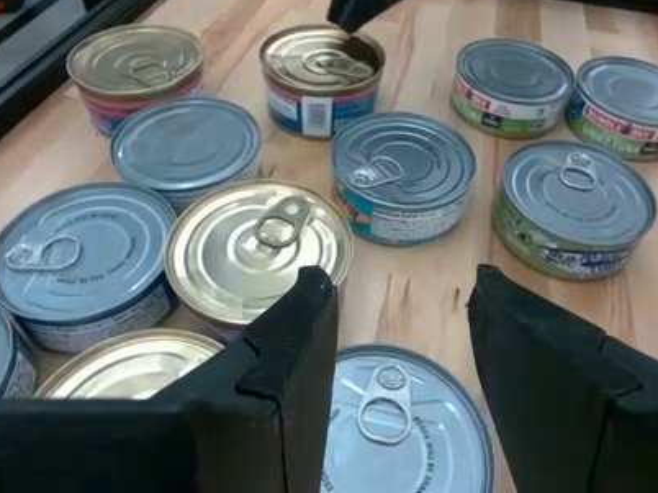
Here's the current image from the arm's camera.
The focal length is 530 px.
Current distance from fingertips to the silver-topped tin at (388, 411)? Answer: 119 millimetres
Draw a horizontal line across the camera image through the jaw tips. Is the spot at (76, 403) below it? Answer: yes
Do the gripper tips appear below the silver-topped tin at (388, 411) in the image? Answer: no
